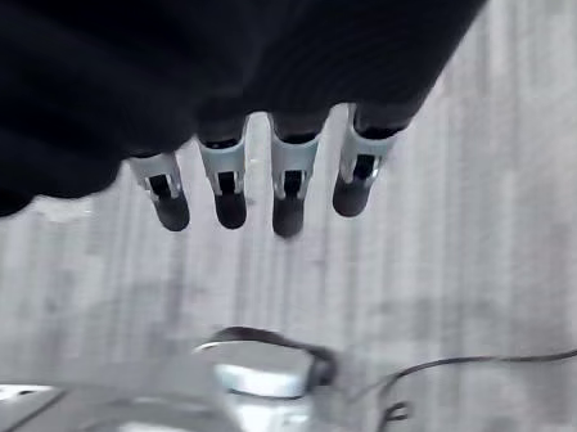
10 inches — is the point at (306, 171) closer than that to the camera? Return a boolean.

true

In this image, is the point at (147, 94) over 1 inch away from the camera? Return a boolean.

true

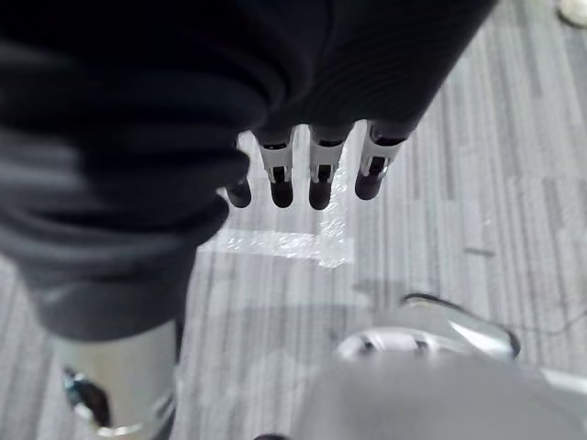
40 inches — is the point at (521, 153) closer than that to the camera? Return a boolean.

true

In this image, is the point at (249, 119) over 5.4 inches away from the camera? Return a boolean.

false

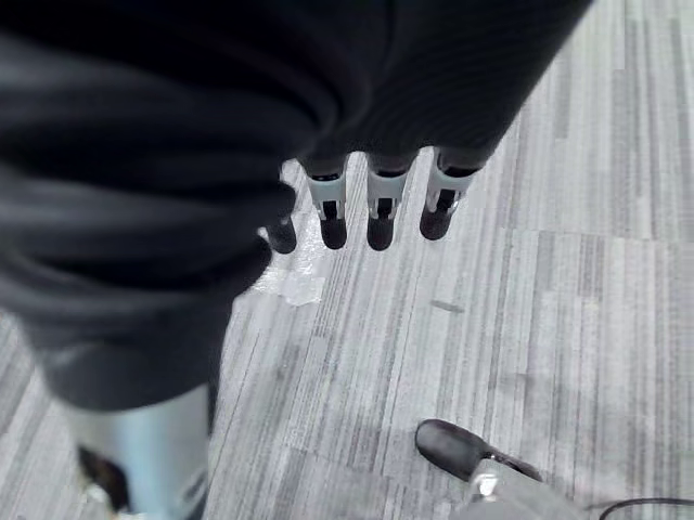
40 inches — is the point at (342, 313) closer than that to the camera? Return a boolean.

true

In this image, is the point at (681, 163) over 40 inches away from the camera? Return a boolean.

false

